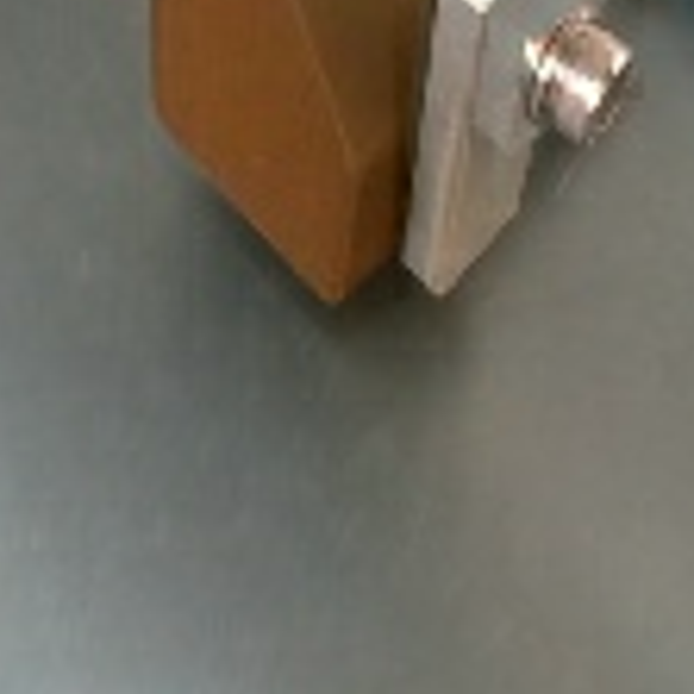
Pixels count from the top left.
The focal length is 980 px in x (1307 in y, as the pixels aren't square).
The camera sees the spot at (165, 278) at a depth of 153 millimetres.
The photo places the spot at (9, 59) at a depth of 173 millimetres.
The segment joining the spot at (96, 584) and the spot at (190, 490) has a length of 16 millimetres.
